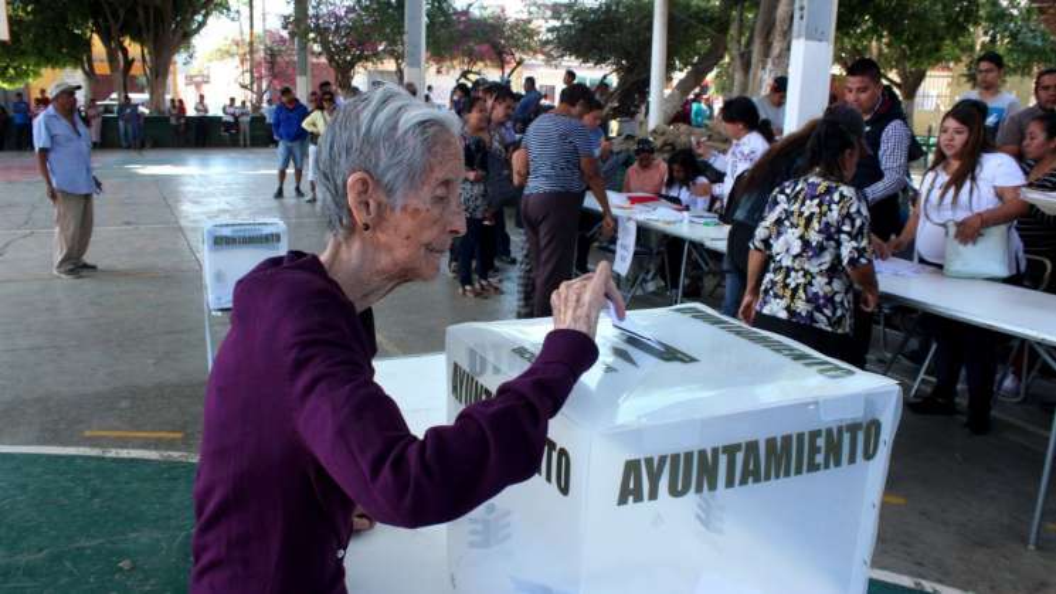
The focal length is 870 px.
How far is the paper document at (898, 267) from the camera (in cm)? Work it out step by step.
Opposite edges: (874, 265), (923, 270)
Physical size ≈ 24.9 cm
Size in the image = √((923 - 874)² + (270 - 265)²) = 49 px
Depth = focal length · physical size / size in the image = 870 · 24.9 / 49 = 442.1 cm
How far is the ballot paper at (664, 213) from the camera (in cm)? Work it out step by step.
Opposite edges: (635, 212), (686, 215)
Physical size ≈ 38.0 cm
Size in the image = √((686 - 635)² + (215 - 212)²) = 51 px
Depth = focal length · physical size / size in the image = 870 · 38.0 / 51 = 648.2 cm
